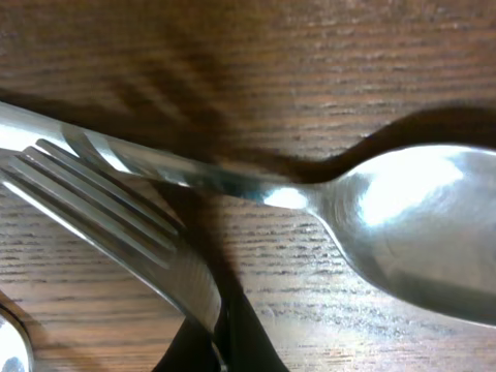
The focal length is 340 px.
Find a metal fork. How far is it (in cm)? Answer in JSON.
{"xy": [112, 217], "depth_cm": 7.9}
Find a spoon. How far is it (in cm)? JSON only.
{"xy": [435, 216], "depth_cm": 7.8}
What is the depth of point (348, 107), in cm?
7.3
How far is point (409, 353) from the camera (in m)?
0.104
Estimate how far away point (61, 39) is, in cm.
6.7
